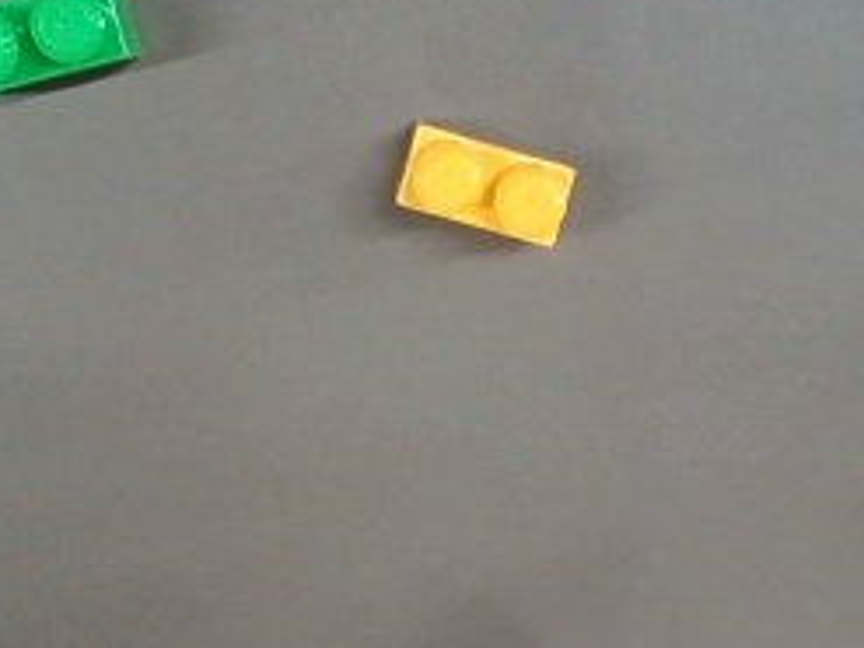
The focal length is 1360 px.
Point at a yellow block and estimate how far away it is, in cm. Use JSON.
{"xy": [491, 187], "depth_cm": 50.7}
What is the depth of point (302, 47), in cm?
52.8
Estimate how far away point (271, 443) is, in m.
0.569
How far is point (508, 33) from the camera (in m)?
0.529
